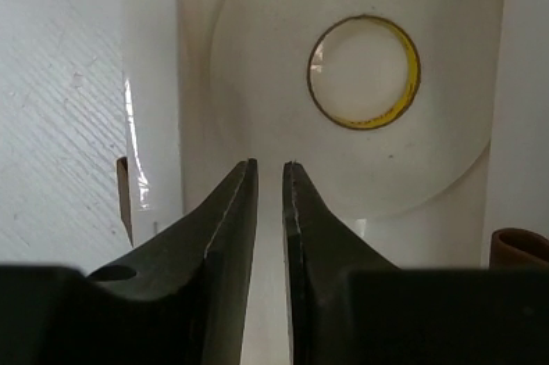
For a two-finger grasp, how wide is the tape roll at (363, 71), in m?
0.045 meters

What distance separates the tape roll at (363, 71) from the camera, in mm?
215 millimeters

